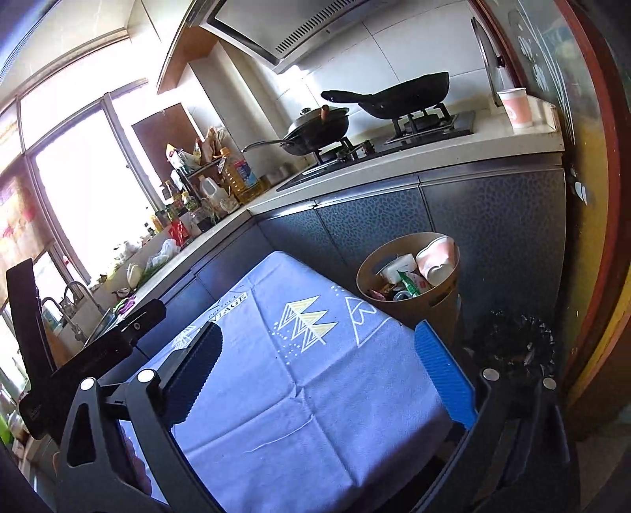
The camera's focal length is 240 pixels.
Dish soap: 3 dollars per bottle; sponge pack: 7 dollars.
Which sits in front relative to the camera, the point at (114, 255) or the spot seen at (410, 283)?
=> spot seen at (410, 283)
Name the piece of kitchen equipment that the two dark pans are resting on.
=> A gas stove
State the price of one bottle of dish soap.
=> One bottle of dish soap costs 3 dollars.
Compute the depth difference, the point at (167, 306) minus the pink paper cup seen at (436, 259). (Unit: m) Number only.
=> 0.404
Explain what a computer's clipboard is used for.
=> It temporarily holds copied or cut data so that it can be pasted elsewhere.
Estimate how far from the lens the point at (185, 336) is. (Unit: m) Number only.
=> 0.588
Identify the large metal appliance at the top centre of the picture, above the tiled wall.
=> A range hood
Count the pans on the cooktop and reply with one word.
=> Two
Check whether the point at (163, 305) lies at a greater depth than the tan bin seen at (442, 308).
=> No
